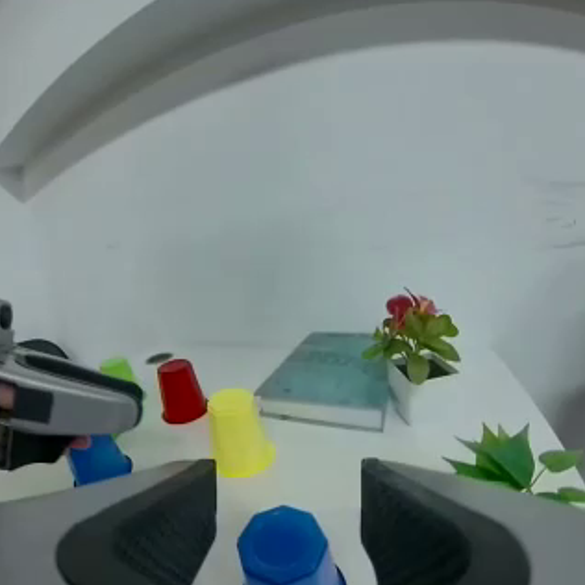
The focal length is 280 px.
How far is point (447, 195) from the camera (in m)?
0.414
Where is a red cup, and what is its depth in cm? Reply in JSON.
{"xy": [182, 400], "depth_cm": 37.0}
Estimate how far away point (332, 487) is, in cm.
24.5
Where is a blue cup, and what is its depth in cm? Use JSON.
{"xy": [293, 584], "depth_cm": 10.7}
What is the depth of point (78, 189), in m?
0.687
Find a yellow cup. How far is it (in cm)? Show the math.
Pixel: (245, 452)
Edges: (212, 439), (262, 427)
Size in the image = sqrt((262 - 212)**2 + (439 - 427)**2) = 51 px
Real size ~ 5.3 cm
Depth = focal length * real size / size in the image = 280 * 5.3 / 51 = 29.1 cm
